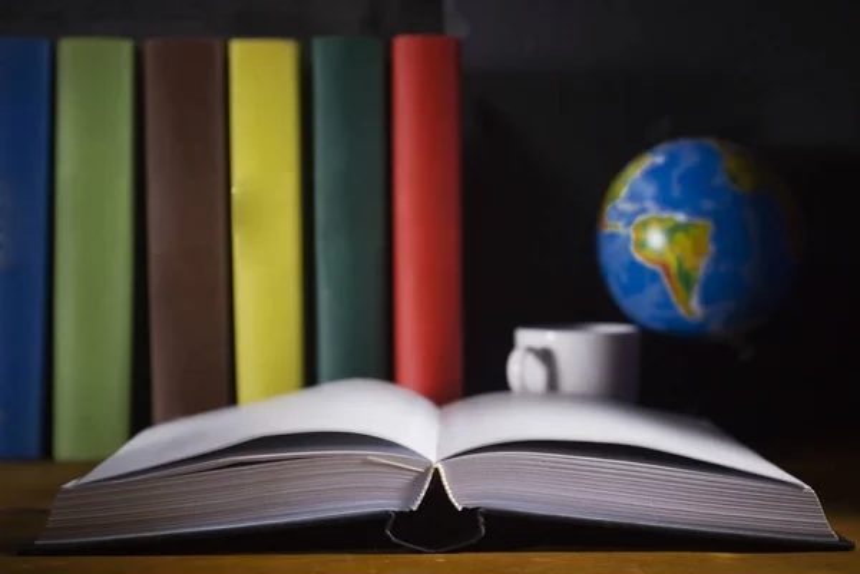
Operator: From this vantage point, how far off is the brown book located at (187, 226), in m? Number only.
Robot: 0.801
Operator: Report the depth difference of point (82, 171) with respect to the open book located at (414, 449). (in m) Number only.
Robot: 0.165
Operator: How far off is the yellow book located at (267, 217) from whoever took this picture, in m? Number only.
Robot: 0.802
Operator: What's the depth of point (374, 241) in this frame, in m? Number only.
Robot: 0.808
